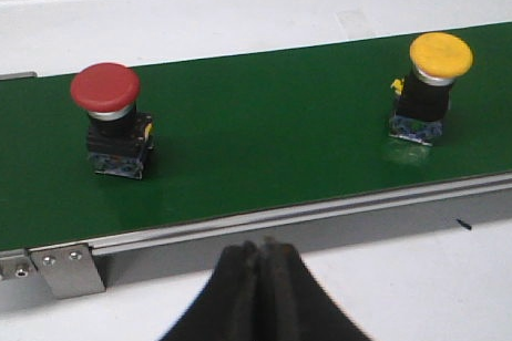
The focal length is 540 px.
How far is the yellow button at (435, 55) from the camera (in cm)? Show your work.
Actual size ≈ 3.7 cm
Endpoints: (410, 55), (472, 55)
Apparent size = 472 − 410 = 62 px
Depth = focal length × actual size ÷ apparent size = 540 × 3.7 ÷ 62 = 32.2 cm
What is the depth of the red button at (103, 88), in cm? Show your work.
Actual size ≈ 3.8 cm
Endpoints: (70, 88), (139, 88)
Apparent size = 139 − 70 = 69 px
Depth = focal length × actual size ÷ apparent size = 540 × 3.8 ÷ 69 = 29.7 cm
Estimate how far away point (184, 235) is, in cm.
34.9
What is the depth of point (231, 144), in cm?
38.2
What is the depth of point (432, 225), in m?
0.427
